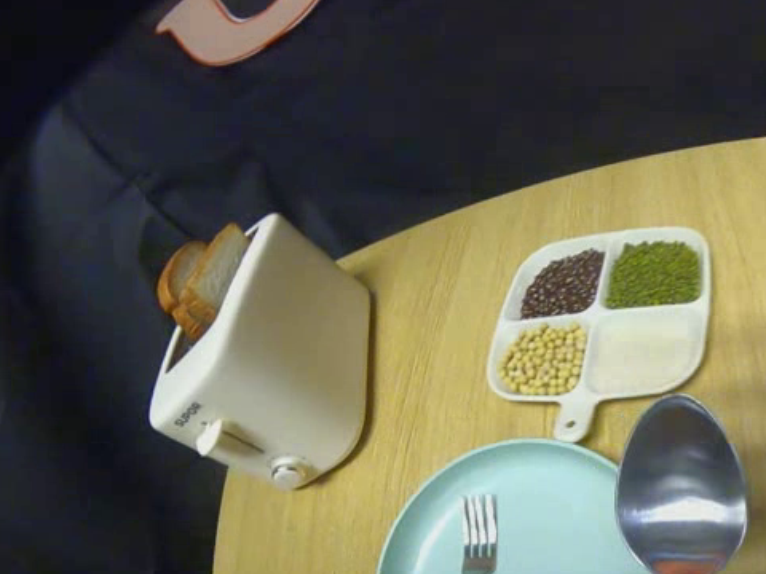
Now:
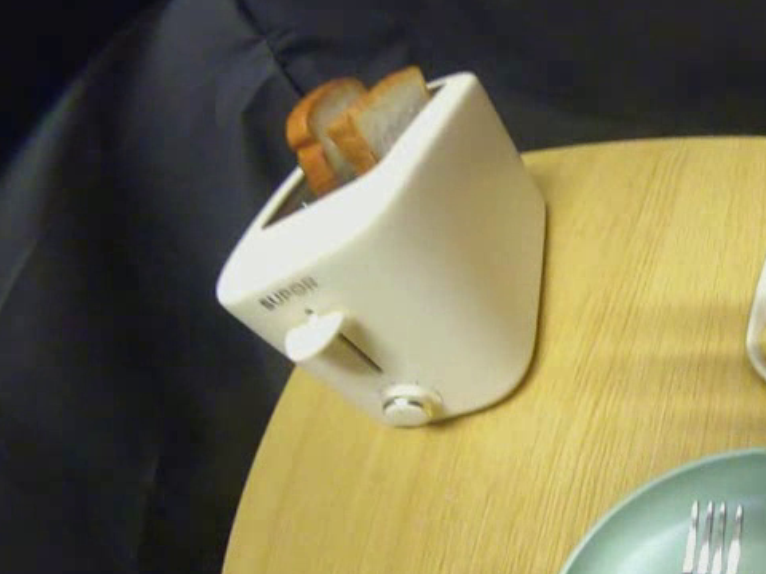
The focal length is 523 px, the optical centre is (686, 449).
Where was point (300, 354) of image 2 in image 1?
[206, 452]
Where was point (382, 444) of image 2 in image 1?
[290, 503]
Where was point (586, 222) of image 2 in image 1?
[400, 301]
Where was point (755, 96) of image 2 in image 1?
[529, 146]
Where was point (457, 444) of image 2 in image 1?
[332, 491]
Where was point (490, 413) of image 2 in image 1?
[349, 463]
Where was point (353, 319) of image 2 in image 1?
[230, 422]
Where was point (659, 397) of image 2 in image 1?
[444, 426]
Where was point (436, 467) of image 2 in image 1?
[323, 511]
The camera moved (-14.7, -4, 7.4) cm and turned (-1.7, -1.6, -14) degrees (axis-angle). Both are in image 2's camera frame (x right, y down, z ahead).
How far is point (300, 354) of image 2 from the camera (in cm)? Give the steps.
Same point in image 1: (206, 452)
Lens distortion: too large to triangulate
Depth ≈ 17.5 cm
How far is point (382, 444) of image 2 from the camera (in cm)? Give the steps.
Same point in image 1: (290, 503)
Lens distortion: too large to triangulate
Depth ≈ 31.1 cm
